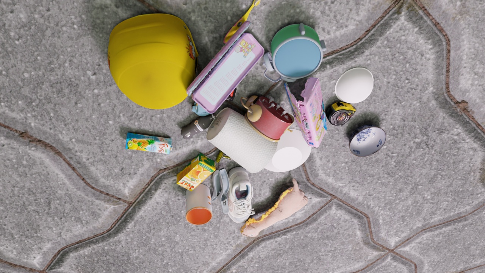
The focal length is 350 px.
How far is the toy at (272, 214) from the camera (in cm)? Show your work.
Edge pixels: (242, 234), (297, 182)
Actual size ≈ 25.8 cm
Size in pixels = √((297 - 242)² + (234 - 182)²) = 76 px
Depth = focal length × actual size / size in pixels = 350 × 25.8 / 76 = 118.8 cm
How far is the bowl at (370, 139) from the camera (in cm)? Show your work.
Edge pixels: (350, 141), (385, 141)
Actual size ≈ 10.8 cm
Size in pixels = 385 - 350 = 35 px
Depth = focal length × actual size / size in pixels = 350 × 10.8 / 35 = 108.0 cm
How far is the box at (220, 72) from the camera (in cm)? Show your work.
Edge pixels: (255, 38), (197, 105)
Actual size ≈ 20.7 cm
Size in pixels = √((255 - 197)² + (105 - 38)²) = 89 px
Depth = focal length × actual size / size in pixels = 350 × 20.7 / 89 = 81.4 cm
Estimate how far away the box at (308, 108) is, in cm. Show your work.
Edge pixels: (305, 84), (318, 146)
Actual size ≈ 17.4 cm
Size in pixels = √((318 - 305)² + (146 - 84)²) = 63 px
Depth = focal length × actual size / size in pixels = 350 × 17.4 / 63 = 96.7 cm
